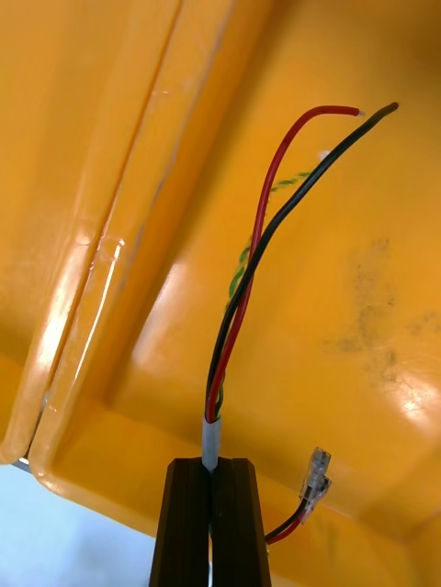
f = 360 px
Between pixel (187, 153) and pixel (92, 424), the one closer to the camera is pixel (187, 153).
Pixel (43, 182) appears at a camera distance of 21 centimetres.
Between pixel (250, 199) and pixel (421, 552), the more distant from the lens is pixel (421, 552).
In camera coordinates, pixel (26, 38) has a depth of 19 centimetres.
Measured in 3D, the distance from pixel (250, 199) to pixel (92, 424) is 19 centimetres.
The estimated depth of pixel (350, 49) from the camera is 17 centimetres.
